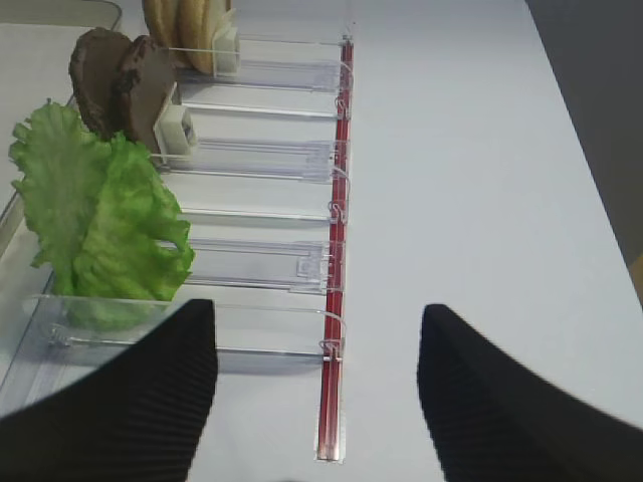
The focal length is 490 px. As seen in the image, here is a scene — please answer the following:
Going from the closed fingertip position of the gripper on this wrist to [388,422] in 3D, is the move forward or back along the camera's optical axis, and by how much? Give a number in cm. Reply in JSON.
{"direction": "forward", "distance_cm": 13.3}

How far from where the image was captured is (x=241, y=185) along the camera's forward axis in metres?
0.351

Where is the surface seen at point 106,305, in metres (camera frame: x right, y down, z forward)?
(-0.113, 0.042, 0.257)

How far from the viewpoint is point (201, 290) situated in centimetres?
29.8

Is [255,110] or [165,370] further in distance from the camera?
[255,110]

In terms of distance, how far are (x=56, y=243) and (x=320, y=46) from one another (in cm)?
30.5

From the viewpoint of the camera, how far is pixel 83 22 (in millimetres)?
464

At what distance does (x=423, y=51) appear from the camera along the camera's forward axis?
457mm

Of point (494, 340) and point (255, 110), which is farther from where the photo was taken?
point (255, 110)

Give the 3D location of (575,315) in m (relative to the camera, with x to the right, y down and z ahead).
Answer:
(0.151, 0.054, 0.297)

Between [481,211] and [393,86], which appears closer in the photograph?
[481,211]

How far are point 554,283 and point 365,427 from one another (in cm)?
15.1

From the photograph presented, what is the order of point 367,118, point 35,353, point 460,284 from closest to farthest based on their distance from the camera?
point 35,353
point 460,284
point 367,118

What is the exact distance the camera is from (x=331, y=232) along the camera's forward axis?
0.328 metres

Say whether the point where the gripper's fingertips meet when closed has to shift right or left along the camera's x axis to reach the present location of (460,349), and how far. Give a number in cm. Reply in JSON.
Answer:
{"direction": "right", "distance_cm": 2.6}

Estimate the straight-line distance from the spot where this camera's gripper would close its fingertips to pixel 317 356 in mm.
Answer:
160

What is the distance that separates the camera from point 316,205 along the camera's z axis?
341 millimetres

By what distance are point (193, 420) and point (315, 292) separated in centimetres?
19.7

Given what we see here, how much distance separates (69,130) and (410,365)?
0.731ft

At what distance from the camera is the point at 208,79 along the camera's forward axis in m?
0.420

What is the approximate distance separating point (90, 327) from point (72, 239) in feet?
0.169

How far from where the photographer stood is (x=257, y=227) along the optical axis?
328 millimetres

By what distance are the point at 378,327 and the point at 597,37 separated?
0.498m

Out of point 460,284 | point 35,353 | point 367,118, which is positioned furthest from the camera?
point 367,118

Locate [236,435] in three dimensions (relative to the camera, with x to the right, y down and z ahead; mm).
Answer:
(-44, 106, 249)

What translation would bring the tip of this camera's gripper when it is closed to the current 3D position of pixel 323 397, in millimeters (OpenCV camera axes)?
(0, 66, 139)

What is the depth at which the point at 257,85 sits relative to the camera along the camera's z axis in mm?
418
